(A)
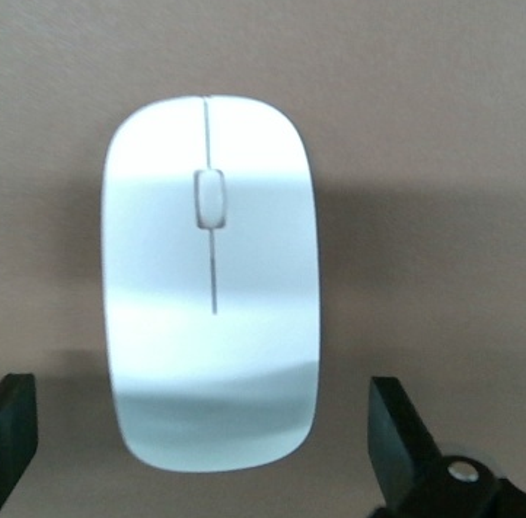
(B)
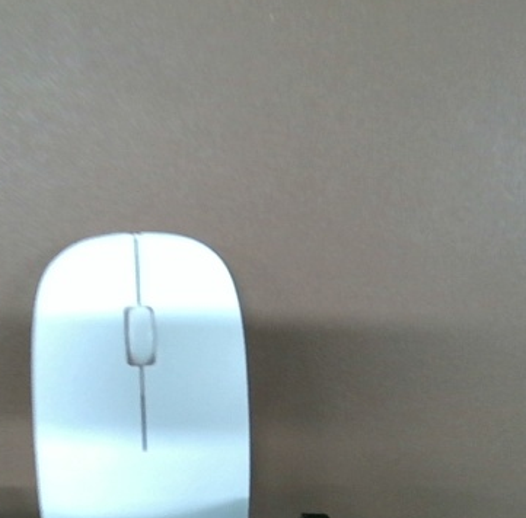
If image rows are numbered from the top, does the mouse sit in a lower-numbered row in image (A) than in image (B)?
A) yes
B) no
A
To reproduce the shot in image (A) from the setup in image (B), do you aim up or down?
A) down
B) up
A
